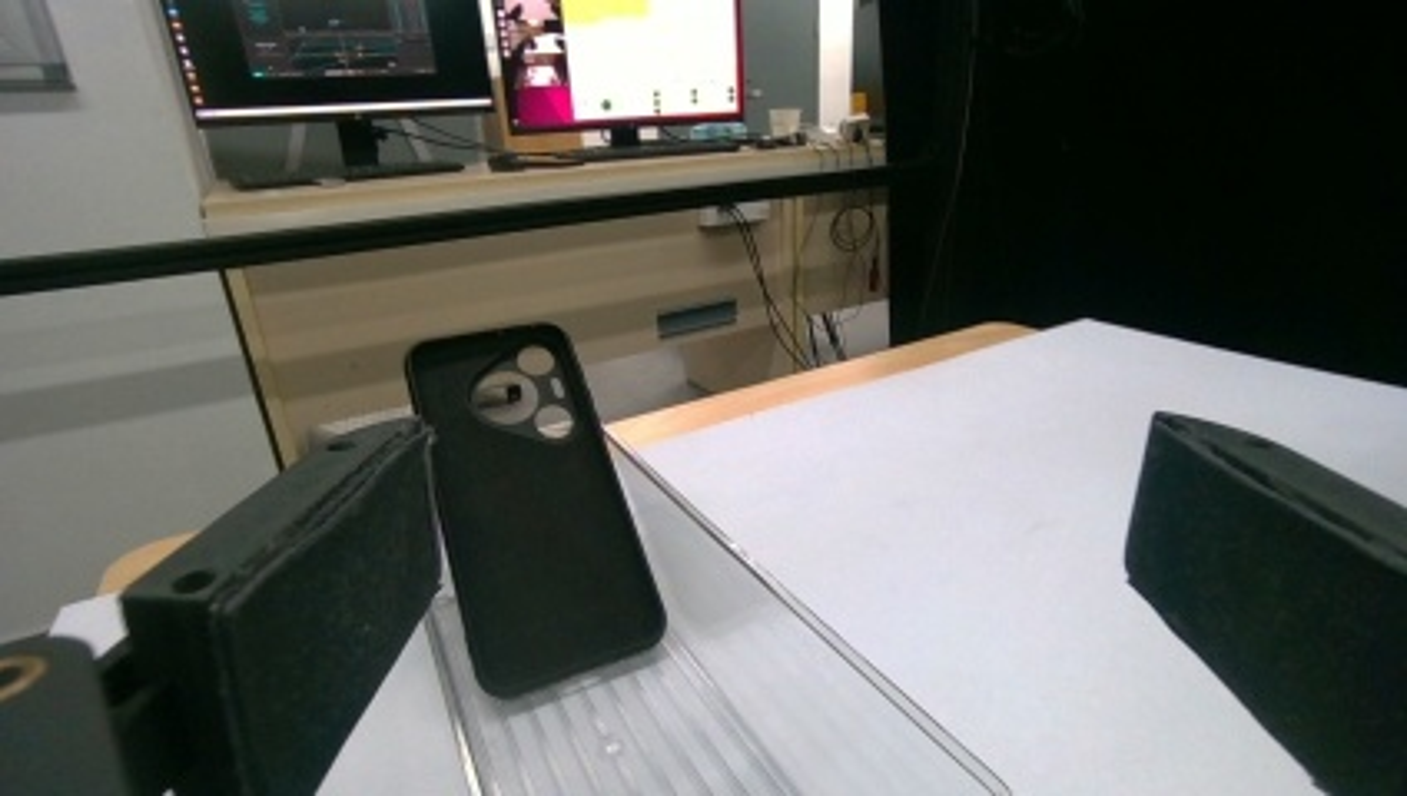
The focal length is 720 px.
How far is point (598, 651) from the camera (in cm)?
28.8
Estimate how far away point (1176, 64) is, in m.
1.250
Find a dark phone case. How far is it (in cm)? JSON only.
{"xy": [549, 568], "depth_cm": 30.0}
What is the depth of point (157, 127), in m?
1.085
